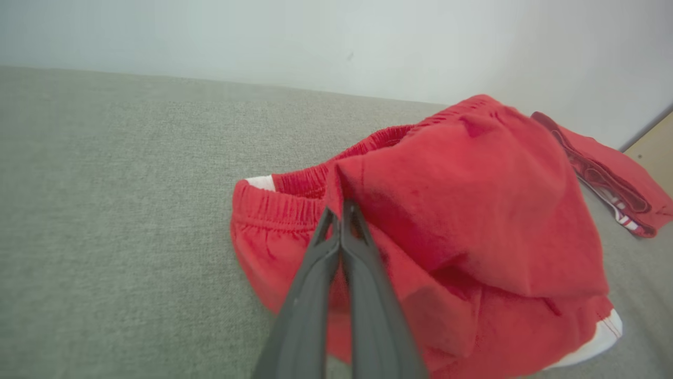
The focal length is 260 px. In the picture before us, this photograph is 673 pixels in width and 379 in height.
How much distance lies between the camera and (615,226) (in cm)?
28.1

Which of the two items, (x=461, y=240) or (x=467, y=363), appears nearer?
(x=461, y=240)

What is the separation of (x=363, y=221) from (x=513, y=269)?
75 mm

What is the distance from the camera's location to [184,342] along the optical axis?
0.349 feet

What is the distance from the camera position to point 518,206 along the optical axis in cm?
11.3

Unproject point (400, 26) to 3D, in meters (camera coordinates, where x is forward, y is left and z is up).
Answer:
(0.417, -0.108, 0.289)

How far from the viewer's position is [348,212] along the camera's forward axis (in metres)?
0.10

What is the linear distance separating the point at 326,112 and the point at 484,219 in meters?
0.21

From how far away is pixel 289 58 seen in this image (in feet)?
1.33

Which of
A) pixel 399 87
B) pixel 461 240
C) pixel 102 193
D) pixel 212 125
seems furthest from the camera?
pixel 399 87

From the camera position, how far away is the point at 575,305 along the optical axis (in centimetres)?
14.4

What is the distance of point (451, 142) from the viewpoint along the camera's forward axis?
0.12m

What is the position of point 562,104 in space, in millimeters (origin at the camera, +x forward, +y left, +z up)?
(673, -624, 264)

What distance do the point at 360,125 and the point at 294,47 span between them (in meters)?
0.23

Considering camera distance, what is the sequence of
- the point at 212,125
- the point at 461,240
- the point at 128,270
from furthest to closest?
the point at 212,125 → the point at 128,270 → the point at 461,240

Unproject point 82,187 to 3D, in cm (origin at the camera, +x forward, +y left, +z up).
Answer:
(13.8, 14.2, 0.7)

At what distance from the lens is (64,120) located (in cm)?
16.8

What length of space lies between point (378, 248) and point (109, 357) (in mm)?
115

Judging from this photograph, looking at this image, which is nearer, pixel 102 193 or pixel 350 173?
pixel 350 173

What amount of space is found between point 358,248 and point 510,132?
0.365ft

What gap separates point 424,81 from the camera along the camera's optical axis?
506 mm

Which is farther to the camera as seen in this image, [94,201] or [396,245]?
[94,201]

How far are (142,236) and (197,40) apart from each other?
34.6 centimetres
